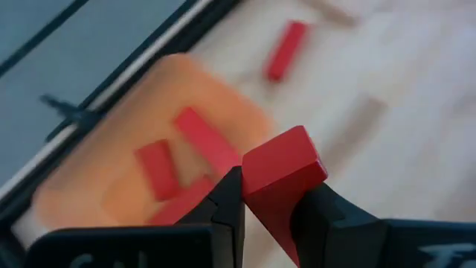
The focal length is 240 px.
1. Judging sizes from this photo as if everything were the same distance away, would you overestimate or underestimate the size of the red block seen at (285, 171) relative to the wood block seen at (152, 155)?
overestimate
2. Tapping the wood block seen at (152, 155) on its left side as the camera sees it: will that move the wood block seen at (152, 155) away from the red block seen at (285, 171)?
no
